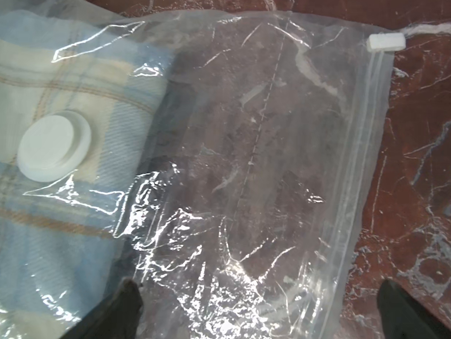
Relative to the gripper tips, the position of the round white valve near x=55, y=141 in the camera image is higher.
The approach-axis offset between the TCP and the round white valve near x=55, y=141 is 10 centimetres.
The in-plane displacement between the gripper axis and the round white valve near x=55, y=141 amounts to 15 centimetres to the left and 1 centimetre up.
